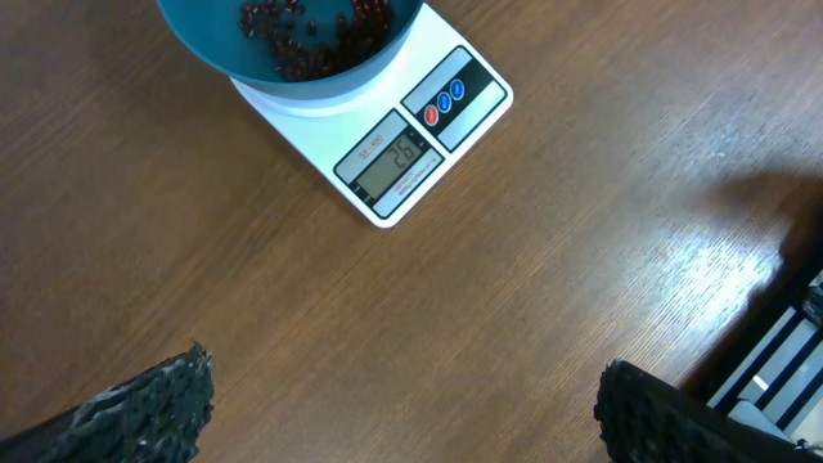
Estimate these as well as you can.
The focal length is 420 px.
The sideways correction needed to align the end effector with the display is 0.8 cm left.
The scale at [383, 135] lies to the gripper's left.
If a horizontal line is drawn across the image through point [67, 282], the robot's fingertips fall below it.
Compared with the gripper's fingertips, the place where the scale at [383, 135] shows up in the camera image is higher.
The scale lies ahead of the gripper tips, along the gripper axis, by 24.6 cm.
